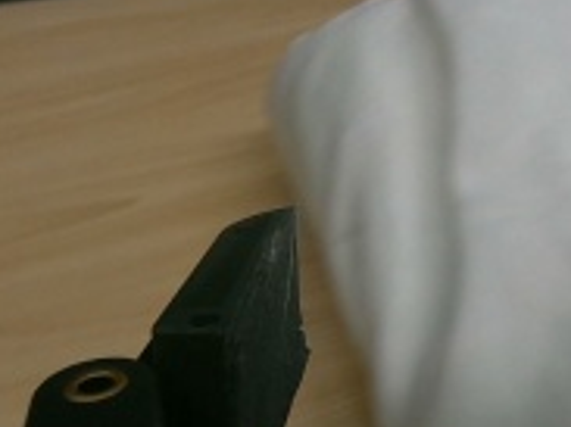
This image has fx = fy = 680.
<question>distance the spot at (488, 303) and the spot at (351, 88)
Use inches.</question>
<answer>3.6 inches</answer>
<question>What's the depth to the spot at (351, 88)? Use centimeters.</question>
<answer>23.2 centimeters</answer>
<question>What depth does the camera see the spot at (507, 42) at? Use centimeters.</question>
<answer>22.3 centimeters</answer>
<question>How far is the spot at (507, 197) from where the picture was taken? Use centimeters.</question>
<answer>19.7 centimeters</answer>
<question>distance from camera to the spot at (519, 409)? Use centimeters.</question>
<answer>16.6 centimeters</answer>
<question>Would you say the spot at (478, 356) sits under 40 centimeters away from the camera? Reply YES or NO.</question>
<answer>YES</answer>
